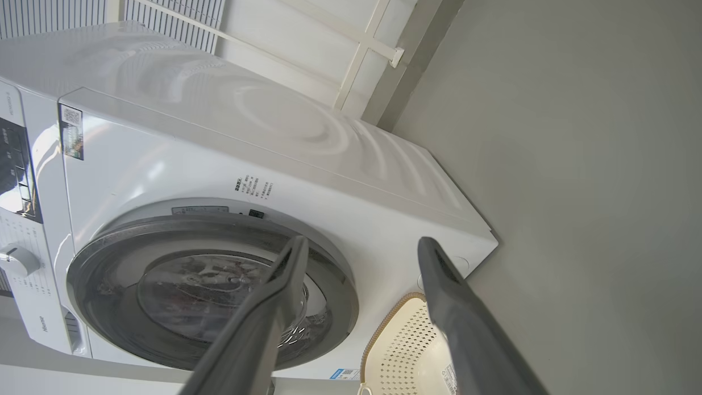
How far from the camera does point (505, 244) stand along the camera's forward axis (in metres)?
0.553

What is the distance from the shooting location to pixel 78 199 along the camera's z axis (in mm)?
369

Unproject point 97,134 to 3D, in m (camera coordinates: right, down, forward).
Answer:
(-0.299, -0.075, 0.330)

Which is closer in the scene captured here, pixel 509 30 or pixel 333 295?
pixel 333 295

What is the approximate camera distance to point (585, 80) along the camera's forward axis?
51.0 centimetres

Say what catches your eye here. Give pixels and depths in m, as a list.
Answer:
- small brand word (43,323): 0.489 m
- washing machine (190,159): 0.363 m

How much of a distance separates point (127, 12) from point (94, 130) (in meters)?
1.068

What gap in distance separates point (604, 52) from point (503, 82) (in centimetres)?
22.6

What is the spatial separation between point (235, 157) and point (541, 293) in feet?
1.741

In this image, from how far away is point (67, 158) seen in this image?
339mm

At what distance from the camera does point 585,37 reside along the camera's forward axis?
53.6cm

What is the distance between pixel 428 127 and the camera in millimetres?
965

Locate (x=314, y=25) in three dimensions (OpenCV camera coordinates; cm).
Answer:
(-14.6, -67.8, 116.6)

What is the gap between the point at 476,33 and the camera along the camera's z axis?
87.8 cm

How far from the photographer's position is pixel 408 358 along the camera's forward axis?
0.649m

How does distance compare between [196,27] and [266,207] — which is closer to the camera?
[266,207]

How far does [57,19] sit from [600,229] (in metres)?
1.690

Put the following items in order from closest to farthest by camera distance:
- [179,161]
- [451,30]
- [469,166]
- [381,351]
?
1. [179,161]
2. [381,351]
3. [469,166]
4. [451,30]
